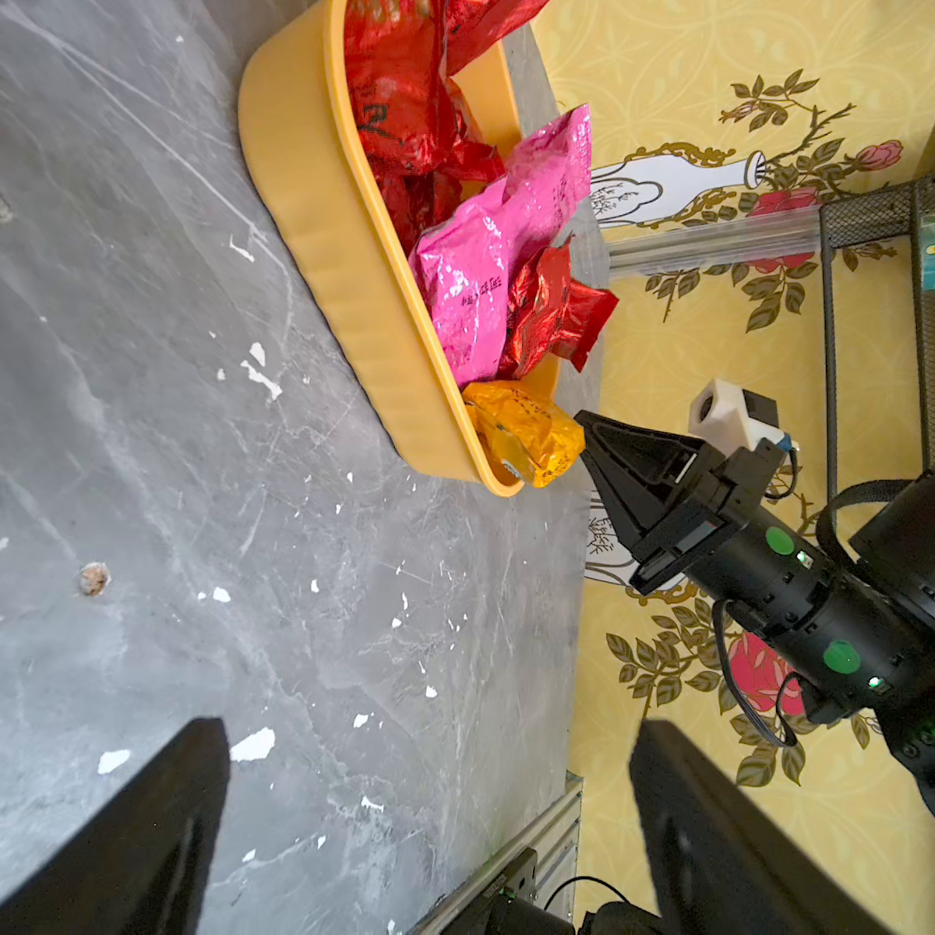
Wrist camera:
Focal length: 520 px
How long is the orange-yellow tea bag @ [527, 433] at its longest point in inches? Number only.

2.6

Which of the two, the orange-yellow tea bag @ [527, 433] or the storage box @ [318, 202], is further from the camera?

orange-yellow tea bag

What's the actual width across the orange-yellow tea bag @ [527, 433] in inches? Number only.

1.5

